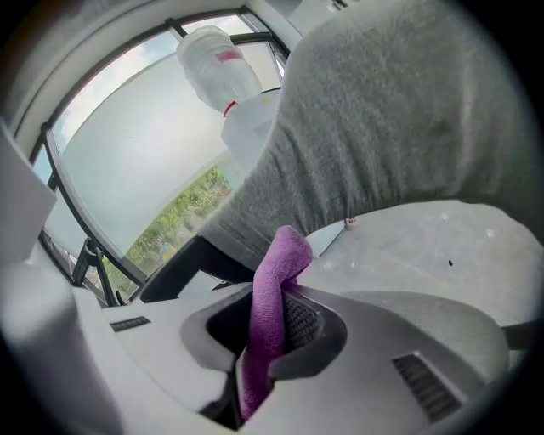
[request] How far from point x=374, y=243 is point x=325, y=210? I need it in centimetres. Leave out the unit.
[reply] 67.8
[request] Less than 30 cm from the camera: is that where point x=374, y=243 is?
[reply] No.
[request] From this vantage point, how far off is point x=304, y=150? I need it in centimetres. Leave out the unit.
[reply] 14.3
